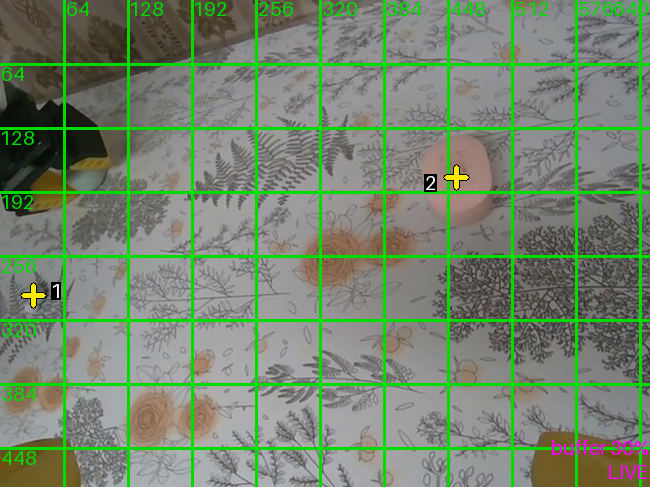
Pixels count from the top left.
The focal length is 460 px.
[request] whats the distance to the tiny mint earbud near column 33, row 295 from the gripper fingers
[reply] 41 cm
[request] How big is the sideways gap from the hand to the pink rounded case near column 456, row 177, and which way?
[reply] right by 10 cm
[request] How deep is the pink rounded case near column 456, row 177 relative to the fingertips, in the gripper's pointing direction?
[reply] 21 cm
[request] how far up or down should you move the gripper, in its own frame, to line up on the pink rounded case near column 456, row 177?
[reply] up by 1 cm
